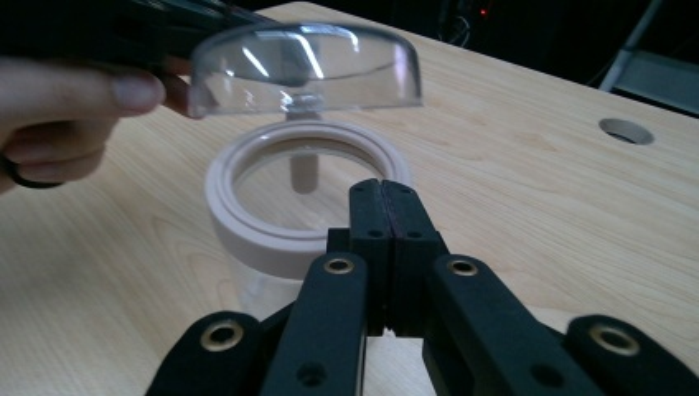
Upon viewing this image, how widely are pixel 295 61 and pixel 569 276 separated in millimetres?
209

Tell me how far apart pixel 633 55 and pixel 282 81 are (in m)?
1.627

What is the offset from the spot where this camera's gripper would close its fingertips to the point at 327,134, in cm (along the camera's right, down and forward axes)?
(-1.9, -3.5, 5.2)

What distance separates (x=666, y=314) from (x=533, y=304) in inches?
3.03

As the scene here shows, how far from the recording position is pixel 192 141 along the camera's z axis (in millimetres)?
313

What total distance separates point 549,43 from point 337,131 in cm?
152.8

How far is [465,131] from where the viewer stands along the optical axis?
344 millimetres

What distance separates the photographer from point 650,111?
39.1cm

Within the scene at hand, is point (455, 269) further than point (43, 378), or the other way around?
point (43, 378)

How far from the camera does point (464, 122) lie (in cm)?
35.5

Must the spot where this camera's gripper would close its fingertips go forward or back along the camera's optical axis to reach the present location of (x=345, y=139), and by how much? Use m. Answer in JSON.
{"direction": "forward", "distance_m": 0.050}

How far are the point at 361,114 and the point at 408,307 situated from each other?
0.300 metres

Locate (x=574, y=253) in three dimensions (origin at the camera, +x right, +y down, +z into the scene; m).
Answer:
(0.150, 0.037, 0.237)

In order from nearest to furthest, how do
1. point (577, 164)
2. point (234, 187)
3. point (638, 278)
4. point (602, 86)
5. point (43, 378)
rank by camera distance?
point (234, 187) → point (43, 378) → point (638, 278) → point (577, 164) → point (602, 86)

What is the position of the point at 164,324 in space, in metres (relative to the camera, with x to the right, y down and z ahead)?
(-0.098, 0.067, 0.188)

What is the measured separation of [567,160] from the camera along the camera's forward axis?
0.315m

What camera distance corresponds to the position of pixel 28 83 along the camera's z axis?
12.1 cm

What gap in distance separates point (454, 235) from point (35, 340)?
0.243 m

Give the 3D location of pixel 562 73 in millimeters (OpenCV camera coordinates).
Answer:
(916, -532, 1523)

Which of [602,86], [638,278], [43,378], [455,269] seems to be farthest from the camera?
[602,86]

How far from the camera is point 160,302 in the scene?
0.197 m

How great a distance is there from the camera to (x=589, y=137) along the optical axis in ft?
1.134

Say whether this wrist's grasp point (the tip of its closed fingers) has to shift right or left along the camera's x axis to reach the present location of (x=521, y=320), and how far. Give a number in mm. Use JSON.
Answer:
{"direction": "right", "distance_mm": 19}

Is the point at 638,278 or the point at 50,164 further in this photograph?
the point at 638,278

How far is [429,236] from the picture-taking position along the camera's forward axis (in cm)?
7.9

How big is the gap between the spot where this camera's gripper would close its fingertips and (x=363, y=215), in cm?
2.3

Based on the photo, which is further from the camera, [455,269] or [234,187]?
[234,187]
